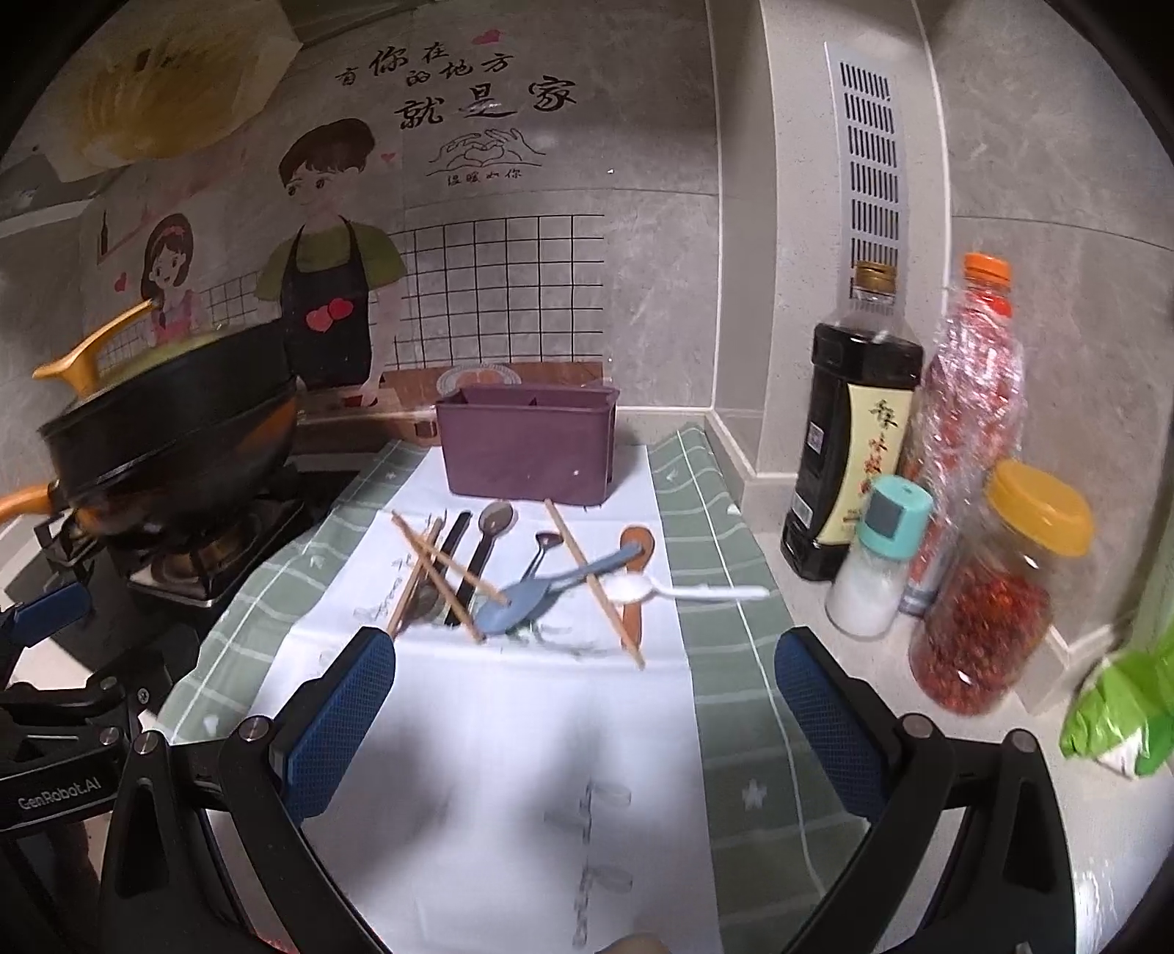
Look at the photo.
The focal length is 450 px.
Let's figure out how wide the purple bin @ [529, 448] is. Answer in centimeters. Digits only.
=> 18.9
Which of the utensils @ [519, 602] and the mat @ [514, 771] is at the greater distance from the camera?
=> utensils
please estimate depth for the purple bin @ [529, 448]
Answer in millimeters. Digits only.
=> 458
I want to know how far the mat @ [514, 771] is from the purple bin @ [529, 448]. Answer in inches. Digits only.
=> 12.4
